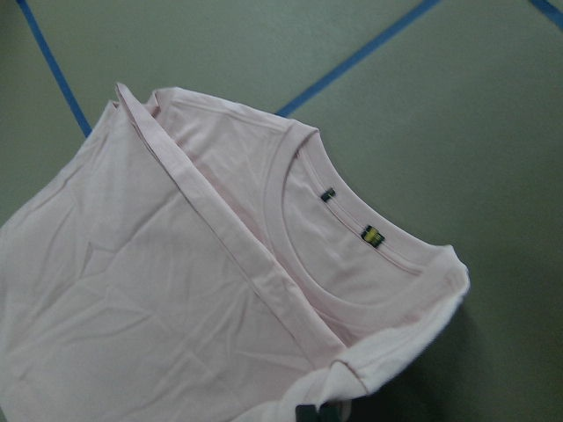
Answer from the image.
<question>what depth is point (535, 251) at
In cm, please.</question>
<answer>approximately 29.3 centimeters</answer>
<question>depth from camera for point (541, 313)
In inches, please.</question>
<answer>approximately 11.2 inches</answer>
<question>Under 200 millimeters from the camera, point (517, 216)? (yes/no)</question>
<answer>no</answer>
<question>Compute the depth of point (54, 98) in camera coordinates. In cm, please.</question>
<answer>approximately 44.7 centimeters</answer>
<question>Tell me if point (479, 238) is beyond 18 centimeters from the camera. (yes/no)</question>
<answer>yes</answer>
